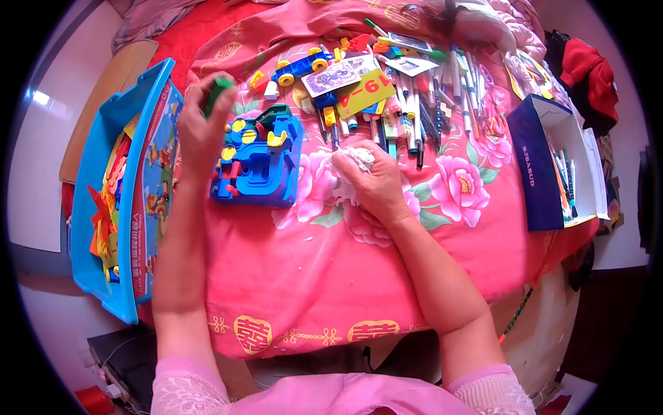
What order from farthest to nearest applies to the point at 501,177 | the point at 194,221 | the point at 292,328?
the point at 501,177
the point at 292,328
the point at 194,221

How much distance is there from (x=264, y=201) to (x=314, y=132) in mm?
130

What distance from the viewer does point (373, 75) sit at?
0.293m

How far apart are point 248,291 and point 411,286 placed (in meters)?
0.235

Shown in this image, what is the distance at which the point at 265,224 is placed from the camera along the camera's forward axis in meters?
0.292

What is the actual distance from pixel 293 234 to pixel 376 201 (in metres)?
0.121

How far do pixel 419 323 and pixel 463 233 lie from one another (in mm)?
155

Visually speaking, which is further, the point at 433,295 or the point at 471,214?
the point at 471,214

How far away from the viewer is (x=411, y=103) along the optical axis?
0.975 feet

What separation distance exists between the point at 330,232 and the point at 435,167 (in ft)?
0.612

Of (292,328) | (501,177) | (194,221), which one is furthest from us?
(501,177)

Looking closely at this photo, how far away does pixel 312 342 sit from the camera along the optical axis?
258 mm

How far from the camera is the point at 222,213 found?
29.6cm

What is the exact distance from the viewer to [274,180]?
25.1cm

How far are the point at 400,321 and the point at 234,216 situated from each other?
0.292m

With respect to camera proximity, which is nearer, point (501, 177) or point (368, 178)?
point (368, 178)

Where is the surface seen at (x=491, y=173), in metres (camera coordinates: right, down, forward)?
(0.279, -0.048, 0.290)

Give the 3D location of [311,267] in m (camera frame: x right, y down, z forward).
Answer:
(-0.025, 0.087, 0.266)

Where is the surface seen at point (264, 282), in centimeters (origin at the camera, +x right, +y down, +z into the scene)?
(-9.4, 11.5, 27.3)

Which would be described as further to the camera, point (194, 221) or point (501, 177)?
point (501, 177)

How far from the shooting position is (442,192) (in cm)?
28.7

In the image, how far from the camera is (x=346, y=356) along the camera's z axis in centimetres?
63.2

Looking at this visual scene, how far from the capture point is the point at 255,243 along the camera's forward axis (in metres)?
0.283
